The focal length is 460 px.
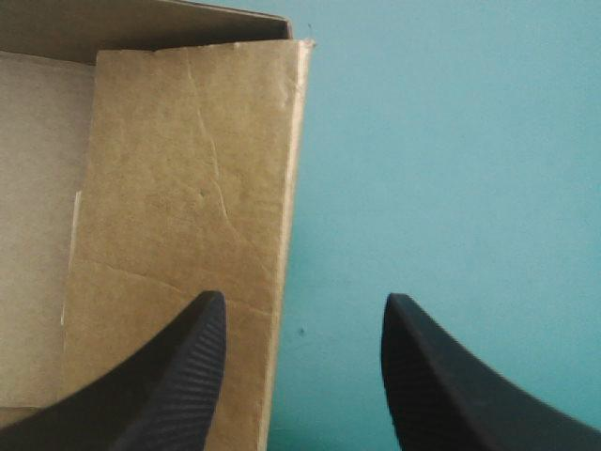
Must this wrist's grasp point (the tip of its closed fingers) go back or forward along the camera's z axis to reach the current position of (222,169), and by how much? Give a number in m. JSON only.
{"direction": "forward", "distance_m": 0.031}

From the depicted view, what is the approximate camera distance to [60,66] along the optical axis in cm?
24.2

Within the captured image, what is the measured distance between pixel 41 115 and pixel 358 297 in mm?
196

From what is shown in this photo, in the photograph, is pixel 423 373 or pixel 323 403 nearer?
pixel 423 373

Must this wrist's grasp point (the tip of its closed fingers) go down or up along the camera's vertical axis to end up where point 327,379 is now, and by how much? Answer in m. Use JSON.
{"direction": "down", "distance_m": 0.067}

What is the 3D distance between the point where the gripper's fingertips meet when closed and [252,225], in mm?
38

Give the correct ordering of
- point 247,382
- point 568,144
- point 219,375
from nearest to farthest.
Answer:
point 219,375 < point 247,382 < point 568,144

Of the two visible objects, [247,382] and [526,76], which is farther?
[526,76]

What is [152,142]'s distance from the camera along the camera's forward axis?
6.86 inches

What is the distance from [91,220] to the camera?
19.8 cm

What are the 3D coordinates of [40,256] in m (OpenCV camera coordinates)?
(-0.132, 0.027, 0.239)

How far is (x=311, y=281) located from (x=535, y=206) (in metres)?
0.15

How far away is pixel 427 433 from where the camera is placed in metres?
0.09

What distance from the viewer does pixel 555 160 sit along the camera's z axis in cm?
28.9

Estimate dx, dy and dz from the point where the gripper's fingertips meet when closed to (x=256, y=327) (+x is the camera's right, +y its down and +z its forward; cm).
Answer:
(-1.4, 0.6, 2.0)

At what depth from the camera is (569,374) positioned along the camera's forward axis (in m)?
0.29

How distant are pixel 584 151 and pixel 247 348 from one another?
25.6 centimetres

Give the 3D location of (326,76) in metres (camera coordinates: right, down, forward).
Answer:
(0.015, -0.073, 0.266)

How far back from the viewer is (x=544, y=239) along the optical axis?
0.29 metres

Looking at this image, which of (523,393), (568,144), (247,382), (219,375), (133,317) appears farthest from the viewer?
(568,144)

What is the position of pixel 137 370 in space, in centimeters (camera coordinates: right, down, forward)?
(-2.8, 2.9, 8.1)

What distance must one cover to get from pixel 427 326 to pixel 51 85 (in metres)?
0.23

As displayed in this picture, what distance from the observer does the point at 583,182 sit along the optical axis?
29.2cm

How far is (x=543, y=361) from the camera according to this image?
286 mm

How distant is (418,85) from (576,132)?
0.349ft

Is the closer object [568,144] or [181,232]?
[181,232]

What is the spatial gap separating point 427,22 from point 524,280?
0.545ft
